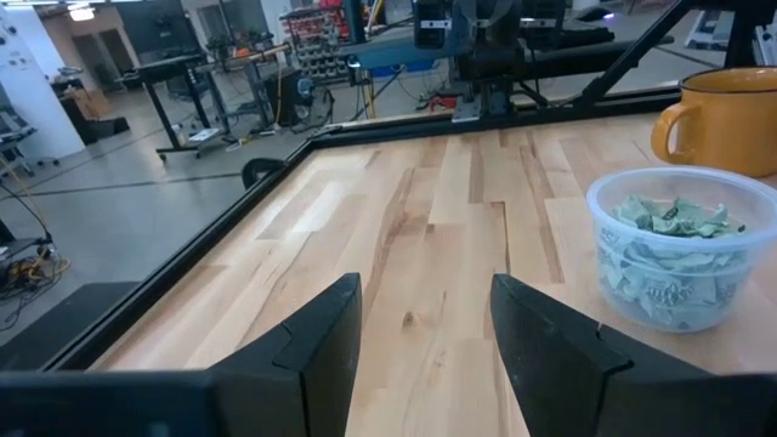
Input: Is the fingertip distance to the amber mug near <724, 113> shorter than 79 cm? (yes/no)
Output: Yes
